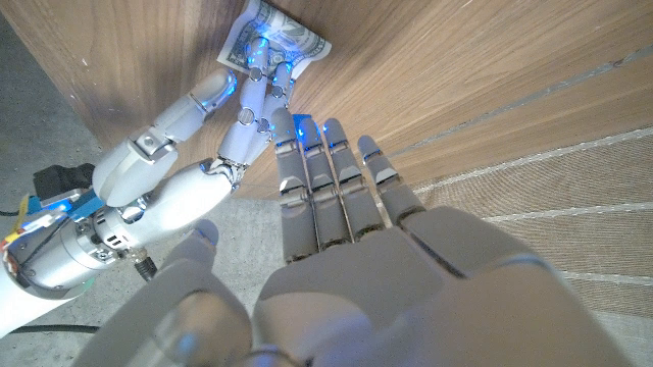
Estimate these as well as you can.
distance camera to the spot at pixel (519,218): 46.9 cm
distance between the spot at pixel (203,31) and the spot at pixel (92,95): 22.1 cm
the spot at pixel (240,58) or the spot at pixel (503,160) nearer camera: the spot at pixel (240,58)
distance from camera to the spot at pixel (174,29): 19.6 cm
